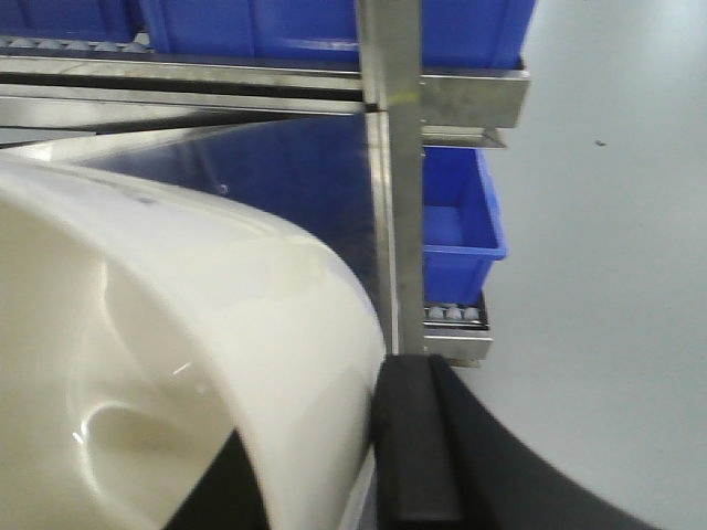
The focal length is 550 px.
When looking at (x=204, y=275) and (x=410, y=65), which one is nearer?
(x=204, y=275)

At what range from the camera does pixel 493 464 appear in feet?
0.250

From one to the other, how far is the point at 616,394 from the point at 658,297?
303 millimetres

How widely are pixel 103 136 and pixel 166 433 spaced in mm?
517

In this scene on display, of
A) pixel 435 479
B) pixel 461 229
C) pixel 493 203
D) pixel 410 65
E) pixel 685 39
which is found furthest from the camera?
pixel 685 39

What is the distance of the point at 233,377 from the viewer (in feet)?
0.255

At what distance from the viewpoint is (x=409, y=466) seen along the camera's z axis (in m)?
0.084

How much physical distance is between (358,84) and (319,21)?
3.09 inches

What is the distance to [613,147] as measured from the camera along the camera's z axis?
1.730 metres

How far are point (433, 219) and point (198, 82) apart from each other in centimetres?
77.7

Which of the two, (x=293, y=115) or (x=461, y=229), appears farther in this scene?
(x=461, y=229)

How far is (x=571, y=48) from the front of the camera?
2.148m

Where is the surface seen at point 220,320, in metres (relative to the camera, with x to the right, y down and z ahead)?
(-0.020, 0.011, 0.082)

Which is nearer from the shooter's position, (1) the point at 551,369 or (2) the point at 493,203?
(2) the point at 493,203

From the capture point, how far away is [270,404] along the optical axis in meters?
0.082

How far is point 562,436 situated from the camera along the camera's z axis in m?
1.160

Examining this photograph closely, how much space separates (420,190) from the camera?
667 mm

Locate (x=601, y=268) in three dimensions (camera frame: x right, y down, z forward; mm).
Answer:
(642, 55, 1424)

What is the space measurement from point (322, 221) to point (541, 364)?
982mm

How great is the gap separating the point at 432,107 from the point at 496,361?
0.813m

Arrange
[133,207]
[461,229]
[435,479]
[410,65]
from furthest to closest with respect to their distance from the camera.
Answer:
[461,229] > [410,65] > [133,207] > [435,479]

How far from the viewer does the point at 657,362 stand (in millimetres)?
1246

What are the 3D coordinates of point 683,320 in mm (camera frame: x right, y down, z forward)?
(781, 174, 1307)
